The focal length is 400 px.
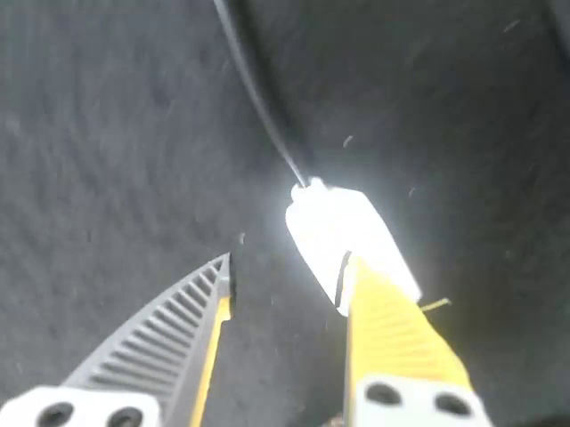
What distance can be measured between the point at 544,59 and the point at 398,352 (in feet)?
0.345

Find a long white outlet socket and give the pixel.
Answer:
(344, 235)

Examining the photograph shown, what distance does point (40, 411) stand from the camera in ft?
0.222

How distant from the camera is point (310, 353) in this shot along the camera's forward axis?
185 millimetres

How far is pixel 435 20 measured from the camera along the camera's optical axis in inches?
4.73

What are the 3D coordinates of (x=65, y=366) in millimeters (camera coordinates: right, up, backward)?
(-93, -71, -181)

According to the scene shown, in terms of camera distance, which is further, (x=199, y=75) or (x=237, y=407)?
(x=237, y=407)

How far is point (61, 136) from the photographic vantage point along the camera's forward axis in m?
0.130

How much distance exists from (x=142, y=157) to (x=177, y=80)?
2.9cm

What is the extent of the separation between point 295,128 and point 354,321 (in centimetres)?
6.6

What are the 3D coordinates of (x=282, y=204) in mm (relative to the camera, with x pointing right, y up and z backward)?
(3, 1, -147)

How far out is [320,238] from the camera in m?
0.154

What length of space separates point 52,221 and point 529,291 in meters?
0.191

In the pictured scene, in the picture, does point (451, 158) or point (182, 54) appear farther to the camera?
point (451, 158)

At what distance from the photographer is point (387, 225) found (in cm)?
15.4

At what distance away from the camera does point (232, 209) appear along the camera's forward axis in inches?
5.78

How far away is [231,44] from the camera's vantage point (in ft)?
0.392

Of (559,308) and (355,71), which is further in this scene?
(559,308)
